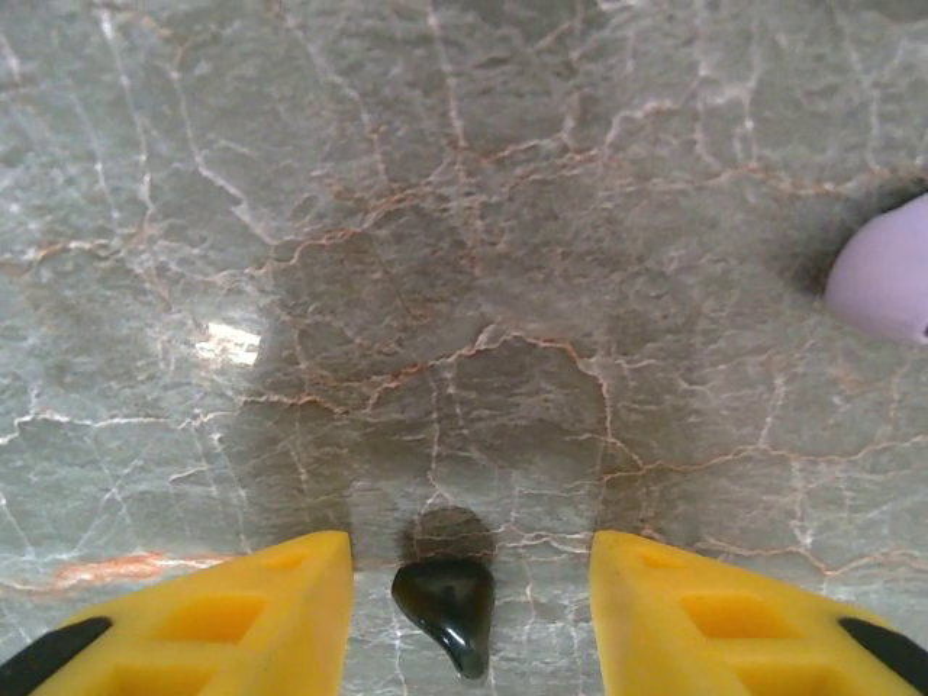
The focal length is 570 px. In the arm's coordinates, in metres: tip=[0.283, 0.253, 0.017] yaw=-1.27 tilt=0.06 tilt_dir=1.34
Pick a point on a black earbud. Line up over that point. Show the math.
Black earbud: pixel (447, 605)
Where the gripper would land: (472, 556)
Gap right in the picture ≈ -0.003 m
Gap up in the picture ≈ -0.004 m
Picture right, in the arm's axes = (cos(yaw), sin(yaw)) = (cos(-1.27), sin(-1.27)) = (0.296, -0.955)
Picture up, in the arm's axes = (-sin(yaw), cos(yaw)) = (0.955, 0.296)
Move = gap right · picture right + gap up · picture up = -0.003 · (0.296, -0.955) + (-0.004) · (0.955, 0.296) = (-0.005, 0.002) m
New position = tip + move = (0.283, 0.253) + (-0.005, 0.002) = (0.278, 0.255) m
Length of the move = √((-0.005)² + 0.002²) = 0.005 m
Lined up before the move (within 0.02 m)? 0.005 < 0.02, so yes
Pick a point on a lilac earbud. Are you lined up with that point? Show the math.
Lilac earbud: pixel (888, 267)
Where the gripper would land: (472, 556)
Gap right in the picture ≈ 0.047 m
Gap up in the picture ≈ 0.053 m
Picture right, in the arm's axes = (cos(yaw), sin(yaw)) = (cos(-1.27), sin(-1.27)) = (0.296, -0.955)
Picture up, in the arm's axes = (-sin(yaw), cos(yaw)) = (0.955, 0.296)
Move = gap right · picture right + gap up · picture up = 0.047 · (0.296, -0.955) + 0.053 · (0.955, 0.296) = (0.065, -0.029) m
New position = tip + move = (0.283, 0.253) + (0.065, -0.029) = (0.348, 0.224) m
Length of the move = √(0.065² + (-0.029)²) = 0.071 m
Lined up (within 0.02 m)? 0.071 ≥ 0.02, so no
